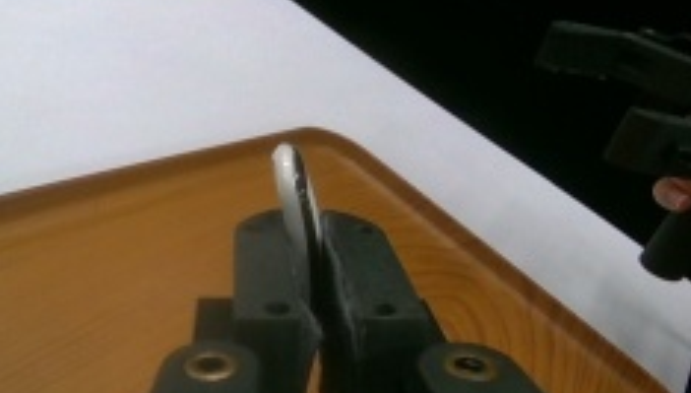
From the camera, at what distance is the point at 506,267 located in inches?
15.09

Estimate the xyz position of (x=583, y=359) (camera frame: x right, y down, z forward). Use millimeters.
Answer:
(125, 87, 362)

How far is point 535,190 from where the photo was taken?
0.542 meters

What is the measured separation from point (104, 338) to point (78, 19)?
265 mm

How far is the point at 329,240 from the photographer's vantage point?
0.084 m

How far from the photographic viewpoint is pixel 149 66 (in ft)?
1.296

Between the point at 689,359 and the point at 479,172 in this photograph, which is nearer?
the point at 689,359

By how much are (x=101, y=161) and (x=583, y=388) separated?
0.863ft

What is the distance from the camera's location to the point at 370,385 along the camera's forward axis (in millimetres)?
69

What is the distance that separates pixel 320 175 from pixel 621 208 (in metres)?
0.899

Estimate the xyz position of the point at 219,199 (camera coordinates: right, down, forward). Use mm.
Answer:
(-62, 1, 312)

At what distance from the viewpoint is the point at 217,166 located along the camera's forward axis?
13.11 inches

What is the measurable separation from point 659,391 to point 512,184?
8.19 inches

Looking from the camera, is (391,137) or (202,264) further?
(391,137)

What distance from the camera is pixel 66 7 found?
406 millimetres

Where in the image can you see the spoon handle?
[293, 187]

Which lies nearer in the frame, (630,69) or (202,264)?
(202,264)

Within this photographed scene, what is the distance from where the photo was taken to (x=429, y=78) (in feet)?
4.107
